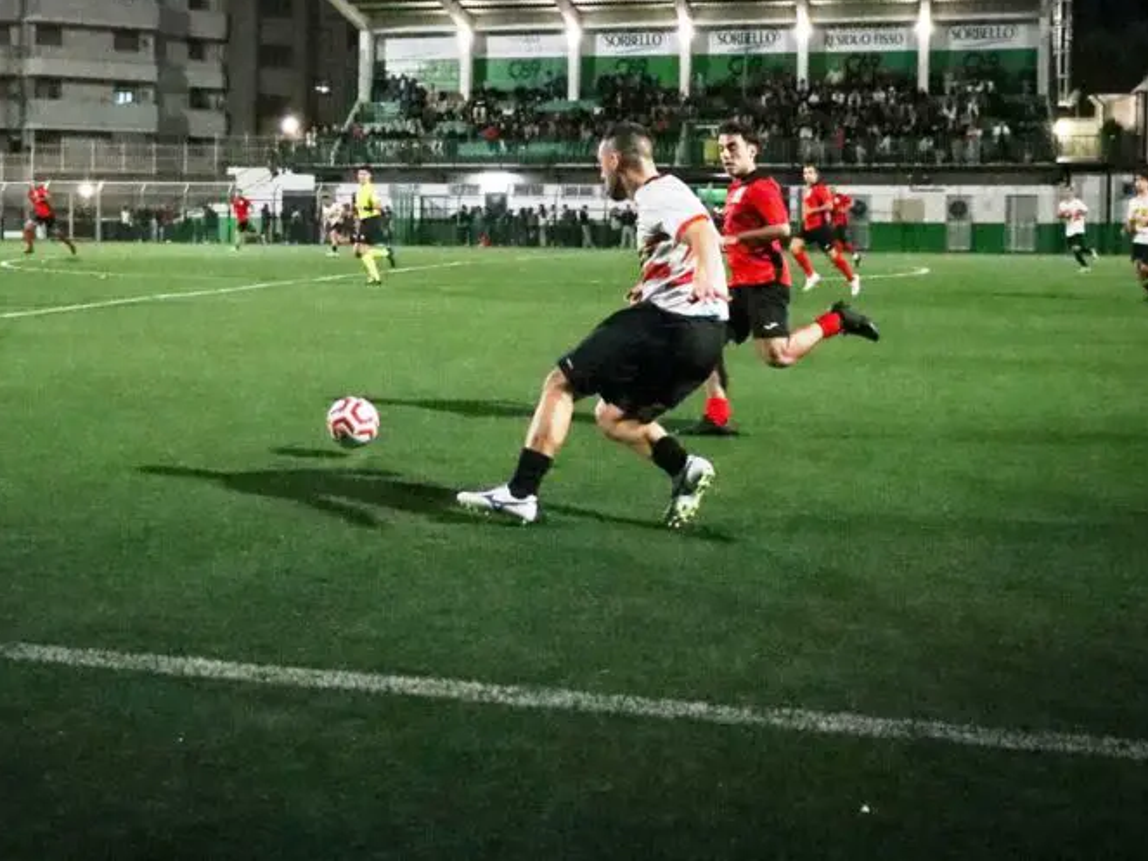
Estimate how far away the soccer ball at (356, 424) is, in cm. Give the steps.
Edges: (326, 420), (380, 420)
True span ≈ 30.7 cm
Span in pixels = 380 − 326 = 54 px
Focal length ≈ 1570 px
Distance = focal length × true span ÷ span in pixels = 1570 × 30.7 ÷ 54 = 892.6 cm
